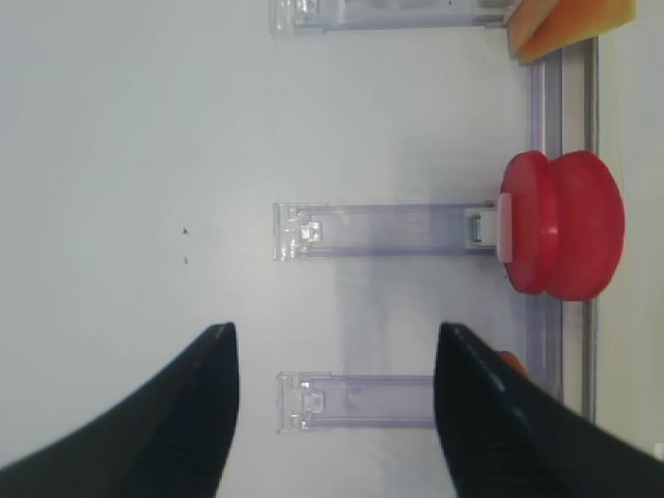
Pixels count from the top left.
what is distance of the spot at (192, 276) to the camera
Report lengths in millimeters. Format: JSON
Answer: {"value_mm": 346}
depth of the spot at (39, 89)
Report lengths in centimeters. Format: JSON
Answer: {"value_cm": 34.9}
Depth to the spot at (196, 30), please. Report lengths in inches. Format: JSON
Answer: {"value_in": 13.5}
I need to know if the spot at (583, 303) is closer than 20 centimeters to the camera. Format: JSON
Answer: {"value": false}
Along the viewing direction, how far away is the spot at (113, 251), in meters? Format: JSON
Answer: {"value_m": 0.348}
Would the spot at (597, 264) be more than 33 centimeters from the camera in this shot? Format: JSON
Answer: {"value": false}
